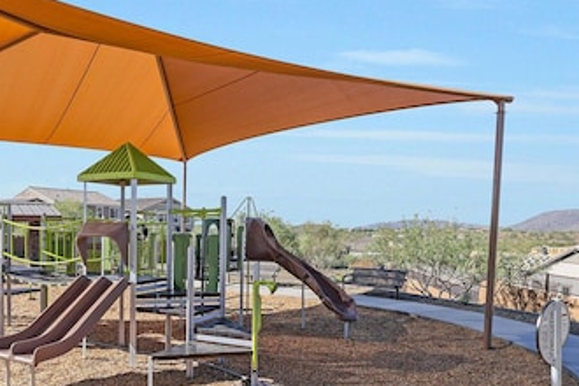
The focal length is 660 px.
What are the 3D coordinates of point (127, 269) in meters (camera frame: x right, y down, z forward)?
(-2.33, 1.09, 9.25)

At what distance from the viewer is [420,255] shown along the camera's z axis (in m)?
31.3

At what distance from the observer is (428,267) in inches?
1232

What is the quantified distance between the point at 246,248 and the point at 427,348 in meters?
3.21

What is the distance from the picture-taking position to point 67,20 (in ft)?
20.3

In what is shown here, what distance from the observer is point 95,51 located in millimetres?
11645

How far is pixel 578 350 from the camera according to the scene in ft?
34.9

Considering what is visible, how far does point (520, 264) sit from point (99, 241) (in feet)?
92.2

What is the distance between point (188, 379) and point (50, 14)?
4.56 meters

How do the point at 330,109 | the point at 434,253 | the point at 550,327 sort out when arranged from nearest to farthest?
1. the point at 550,327
2. the point at 330,109
3. the point at 434,253

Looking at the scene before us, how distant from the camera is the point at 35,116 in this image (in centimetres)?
1466

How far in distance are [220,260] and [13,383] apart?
3.12m

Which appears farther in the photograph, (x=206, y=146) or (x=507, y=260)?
(x=507, y=260)

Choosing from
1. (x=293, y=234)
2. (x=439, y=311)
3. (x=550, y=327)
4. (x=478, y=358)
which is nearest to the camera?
(x=550, y=327)

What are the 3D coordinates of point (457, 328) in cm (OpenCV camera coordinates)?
(299, 248, 1248)

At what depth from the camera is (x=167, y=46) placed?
703 cm

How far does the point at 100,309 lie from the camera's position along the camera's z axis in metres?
8.02

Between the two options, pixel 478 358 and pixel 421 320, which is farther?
pixel 421 320

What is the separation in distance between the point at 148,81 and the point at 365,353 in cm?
711

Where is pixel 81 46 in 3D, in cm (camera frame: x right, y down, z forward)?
(-360, -255, 1122)

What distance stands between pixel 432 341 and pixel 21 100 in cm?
938

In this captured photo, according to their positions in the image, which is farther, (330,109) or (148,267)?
(330,109)

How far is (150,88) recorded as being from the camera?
45.4 ft
